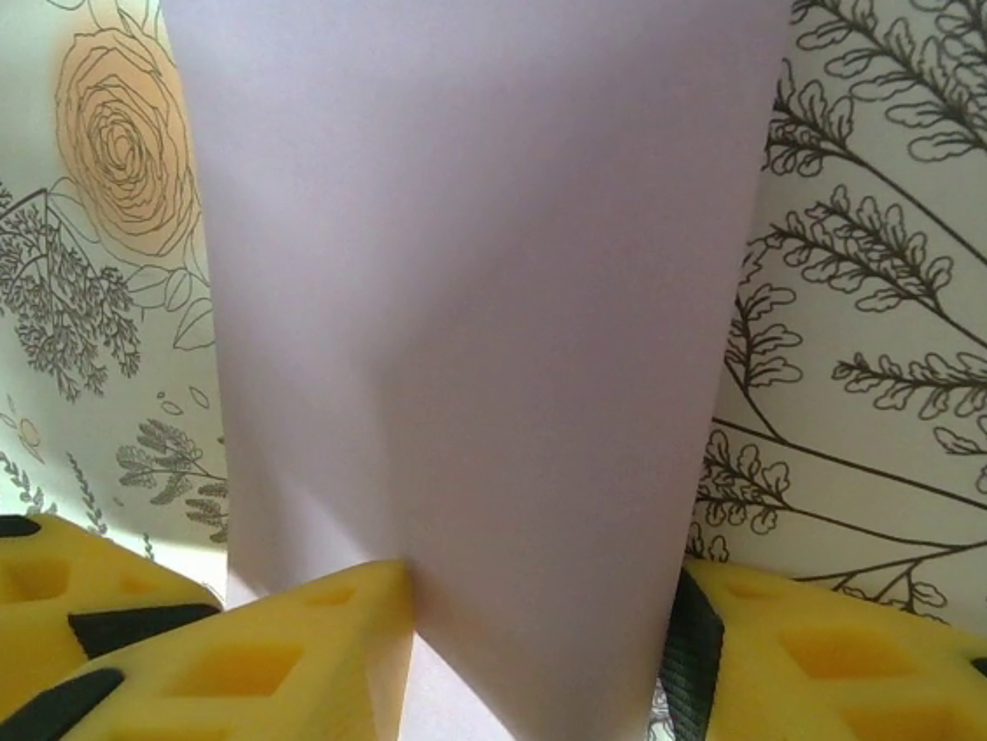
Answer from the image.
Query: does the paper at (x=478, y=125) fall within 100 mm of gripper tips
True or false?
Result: true
